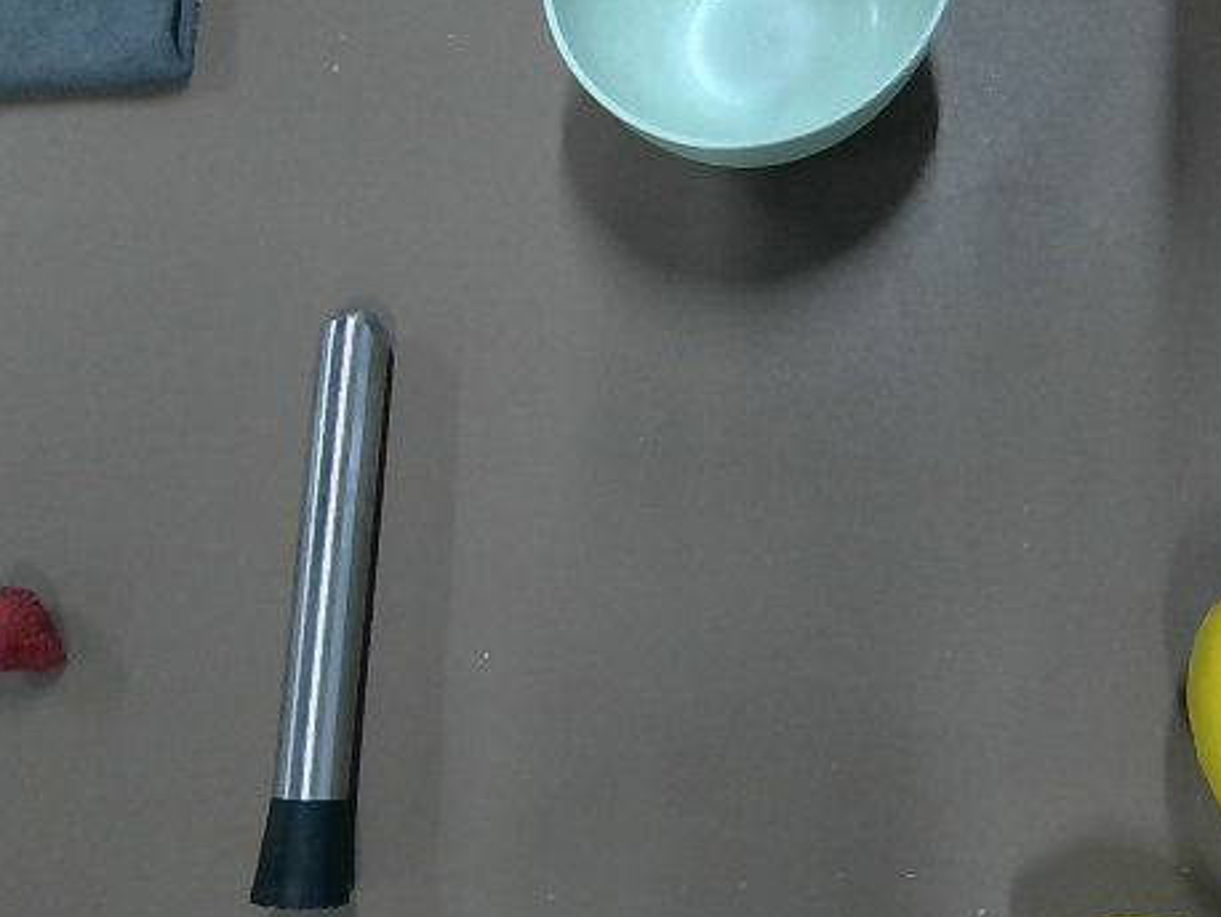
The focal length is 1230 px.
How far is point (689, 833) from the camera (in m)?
0.411
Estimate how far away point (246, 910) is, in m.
0.432
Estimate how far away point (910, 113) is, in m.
0.433
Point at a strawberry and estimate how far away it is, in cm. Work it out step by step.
Pixel: (1, 630)
Edge pixels: (6, 587), (6, 670)
Size in the image = 670 - 587 = 83 px
Actual size ~ 2.9 cm
Distance from the camera = focal length * actual size / size in the image = 1230 * 2.9 / 83 = 43.0 cm
